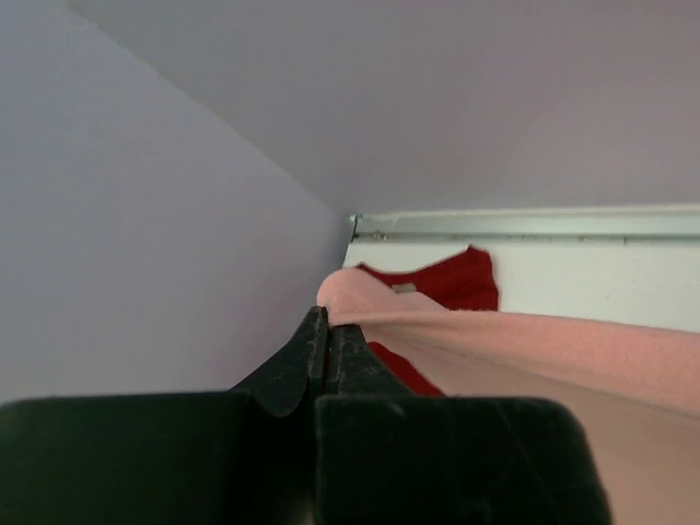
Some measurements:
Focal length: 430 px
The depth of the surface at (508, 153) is 14.7 inches.
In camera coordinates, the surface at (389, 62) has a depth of 11.6 inches.
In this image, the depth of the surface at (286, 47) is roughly 11.9 inches.
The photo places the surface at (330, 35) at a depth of 11.1 inches.
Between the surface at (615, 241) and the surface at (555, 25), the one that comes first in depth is the surface at (555, 25).
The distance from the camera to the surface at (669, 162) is 13.2 inches.
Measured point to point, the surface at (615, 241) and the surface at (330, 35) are 12.7 inches apart.
